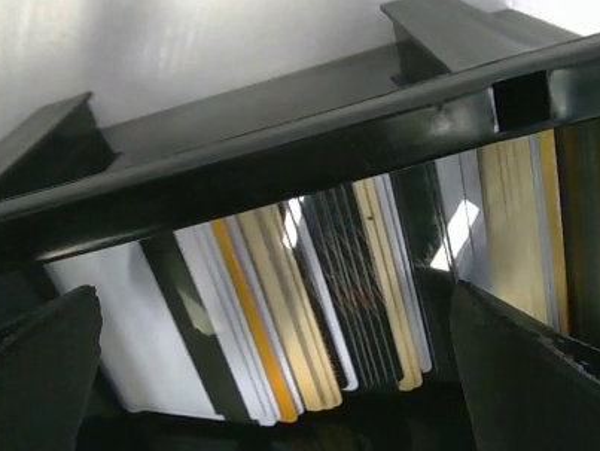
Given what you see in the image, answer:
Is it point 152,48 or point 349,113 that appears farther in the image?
point 152,48

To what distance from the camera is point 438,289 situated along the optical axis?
0.528ft

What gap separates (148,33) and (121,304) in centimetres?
8.2

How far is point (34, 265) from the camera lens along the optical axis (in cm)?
8.9

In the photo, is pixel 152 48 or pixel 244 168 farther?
pixel 152 48

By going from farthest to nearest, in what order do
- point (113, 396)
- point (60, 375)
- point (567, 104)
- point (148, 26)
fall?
point (113, 396) > point (148, 26) > point (60, 375) > point (567, 104)

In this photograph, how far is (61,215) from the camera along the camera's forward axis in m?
0.085

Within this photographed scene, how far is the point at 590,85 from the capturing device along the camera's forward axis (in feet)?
0.259

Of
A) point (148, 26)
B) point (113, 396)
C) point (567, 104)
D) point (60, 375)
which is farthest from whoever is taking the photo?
point (113, 396)

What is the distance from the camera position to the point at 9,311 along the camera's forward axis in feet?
0.460

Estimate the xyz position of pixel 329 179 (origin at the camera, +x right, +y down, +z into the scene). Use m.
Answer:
(0.004, -0.007, 0.084)

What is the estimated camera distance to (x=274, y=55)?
0.491 feet

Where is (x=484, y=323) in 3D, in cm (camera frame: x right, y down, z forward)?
(4.0, 2.1, 12.6)

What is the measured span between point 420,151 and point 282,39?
7.8cm

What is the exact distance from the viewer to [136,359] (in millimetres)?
188

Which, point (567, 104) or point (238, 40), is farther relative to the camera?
point (238, 40)

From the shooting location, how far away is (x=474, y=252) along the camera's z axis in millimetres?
155

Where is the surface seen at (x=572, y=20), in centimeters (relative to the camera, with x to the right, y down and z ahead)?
(6.9, -5.2, 14.7)

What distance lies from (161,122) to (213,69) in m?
0.020

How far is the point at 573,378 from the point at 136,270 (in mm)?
125

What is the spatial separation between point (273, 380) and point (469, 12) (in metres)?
0.115

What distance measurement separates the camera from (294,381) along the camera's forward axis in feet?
0.580

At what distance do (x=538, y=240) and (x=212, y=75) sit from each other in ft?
0.313
